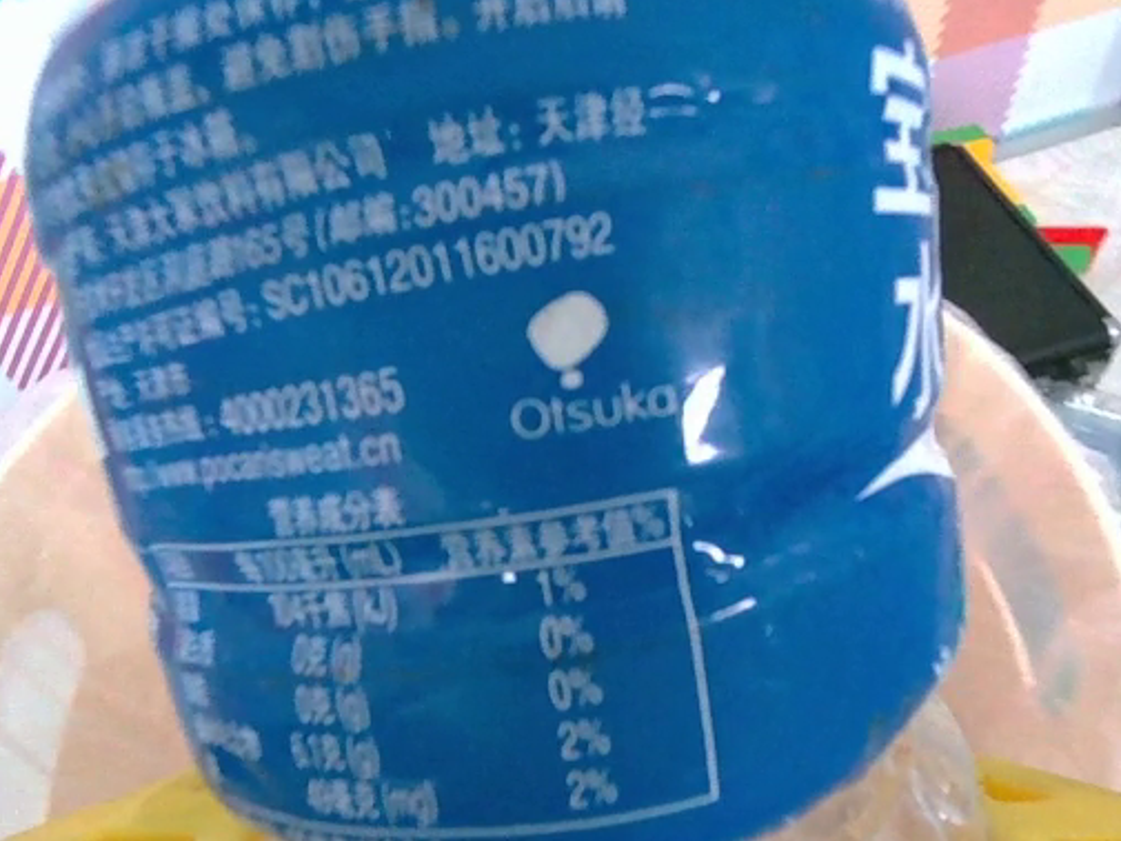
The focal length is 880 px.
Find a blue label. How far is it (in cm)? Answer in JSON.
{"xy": [496, 265], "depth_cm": 5.2}
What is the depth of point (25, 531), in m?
0.21
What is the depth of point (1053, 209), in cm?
67.2
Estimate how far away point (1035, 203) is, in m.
0.68
